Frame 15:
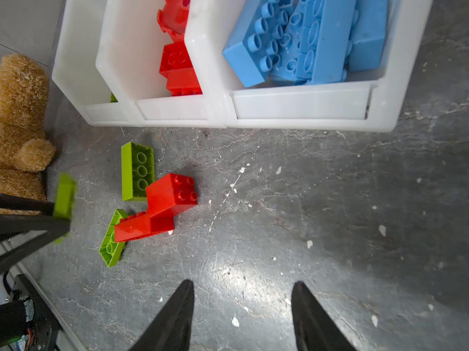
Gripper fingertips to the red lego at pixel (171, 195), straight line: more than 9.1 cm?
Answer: Yep.
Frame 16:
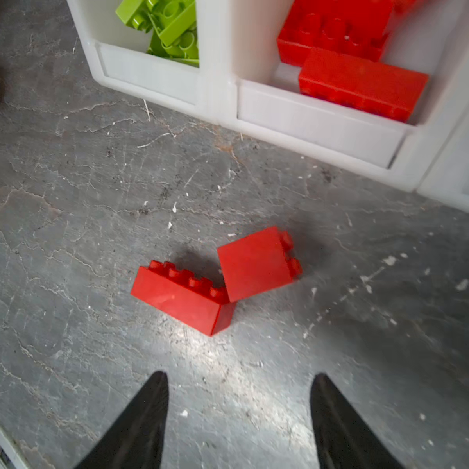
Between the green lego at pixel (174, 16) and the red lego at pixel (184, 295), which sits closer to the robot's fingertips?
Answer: red lego
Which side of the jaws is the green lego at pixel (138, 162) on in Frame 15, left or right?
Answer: left
